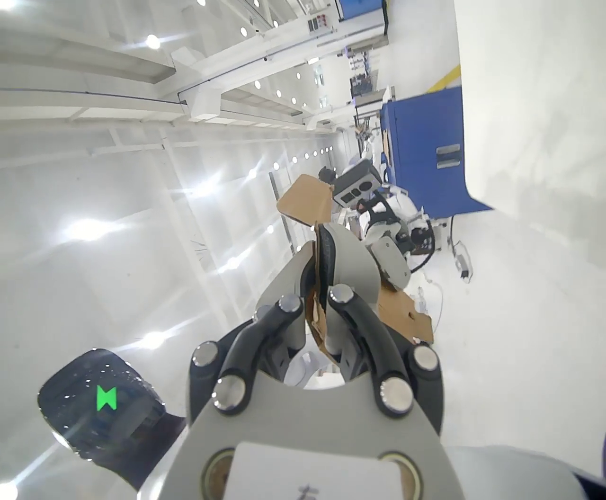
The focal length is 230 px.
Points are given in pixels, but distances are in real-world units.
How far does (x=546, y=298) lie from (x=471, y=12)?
1523 millimetres

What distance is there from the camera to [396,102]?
3.752 ft

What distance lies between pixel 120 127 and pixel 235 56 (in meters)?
2.575

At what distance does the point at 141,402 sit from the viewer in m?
0.402

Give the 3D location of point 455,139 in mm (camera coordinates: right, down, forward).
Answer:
(717, -509, 1118)

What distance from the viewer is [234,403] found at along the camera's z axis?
0.057 meters

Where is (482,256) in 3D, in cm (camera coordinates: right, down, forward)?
(149.4, 13.3, 197.3)

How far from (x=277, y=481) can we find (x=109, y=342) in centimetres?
453.2

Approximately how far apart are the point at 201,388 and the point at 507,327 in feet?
7.130

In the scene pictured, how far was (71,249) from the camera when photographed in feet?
9.640

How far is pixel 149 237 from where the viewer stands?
12.606ft

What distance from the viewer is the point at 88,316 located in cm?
298.3

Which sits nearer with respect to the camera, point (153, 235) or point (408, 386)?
point (408, 386)

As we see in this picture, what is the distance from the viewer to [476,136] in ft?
1.648

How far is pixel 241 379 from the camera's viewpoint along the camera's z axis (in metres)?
0.062

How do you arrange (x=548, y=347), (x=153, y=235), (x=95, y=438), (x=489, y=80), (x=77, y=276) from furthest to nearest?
(x=153, y=235)
(x=77, y=276)
(x=548, y=347)
(x=489, y=80)
(x=95, y=438)

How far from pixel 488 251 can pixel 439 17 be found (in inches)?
106.63

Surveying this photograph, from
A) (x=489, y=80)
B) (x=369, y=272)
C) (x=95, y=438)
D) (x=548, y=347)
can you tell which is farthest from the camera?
(x=548, y=347)

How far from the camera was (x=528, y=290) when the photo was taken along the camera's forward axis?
54.99 inches

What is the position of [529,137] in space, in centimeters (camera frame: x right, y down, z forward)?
(33.0, -15.9, 33.1)

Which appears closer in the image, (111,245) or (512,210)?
(512,210)

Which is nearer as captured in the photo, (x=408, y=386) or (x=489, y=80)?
(x=408, y=386)

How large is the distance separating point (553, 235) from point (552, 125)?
148 mm
